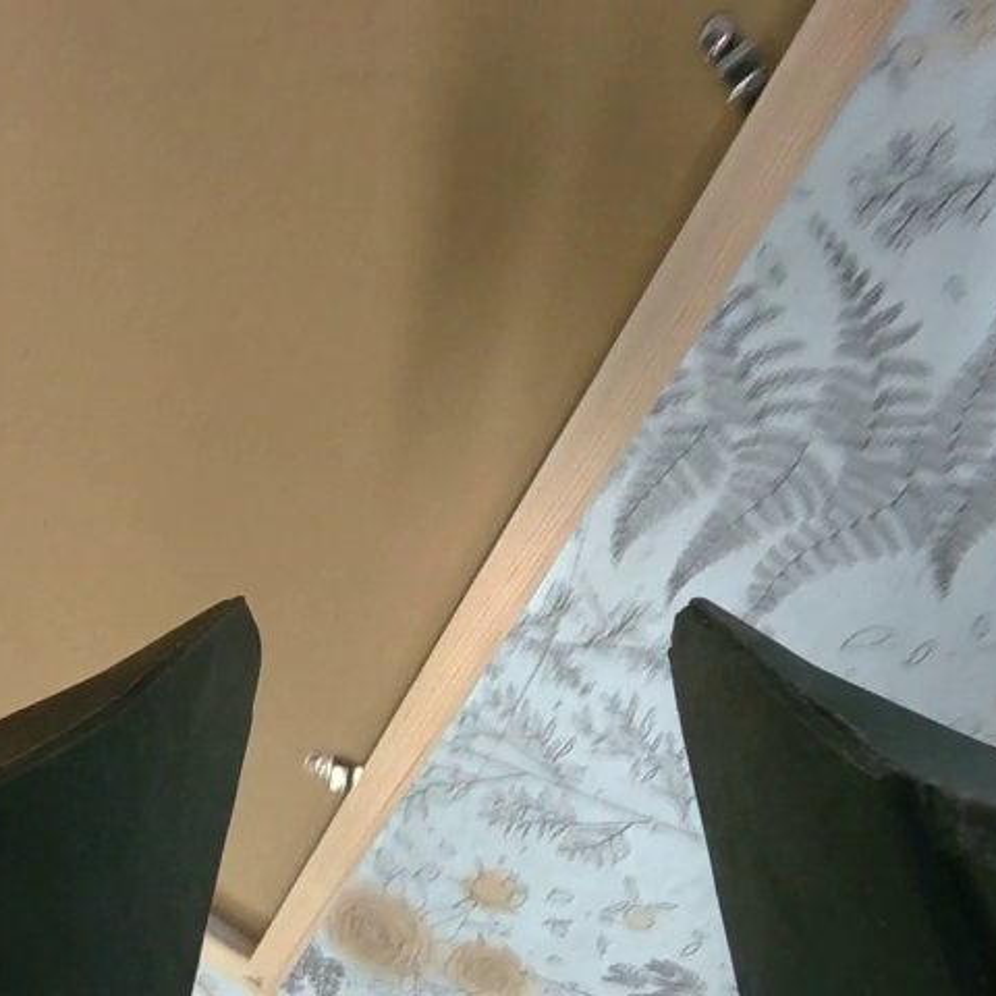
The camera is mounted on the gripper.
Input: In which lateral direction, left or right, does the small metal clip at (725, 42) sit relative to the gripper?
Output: right
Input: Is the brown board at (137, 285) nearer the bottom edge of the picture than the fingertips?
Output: no
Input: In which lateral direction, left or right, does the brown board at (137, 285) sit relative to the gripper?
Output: left
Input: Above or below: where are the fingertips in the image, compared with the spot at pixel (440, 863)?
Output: above
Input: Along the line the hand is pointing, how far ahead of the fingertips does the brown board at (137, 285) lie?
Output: around 13.2 centimeters
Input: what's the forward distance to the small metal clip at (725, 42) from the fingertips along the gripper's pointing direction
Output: around 11.7 centimeters
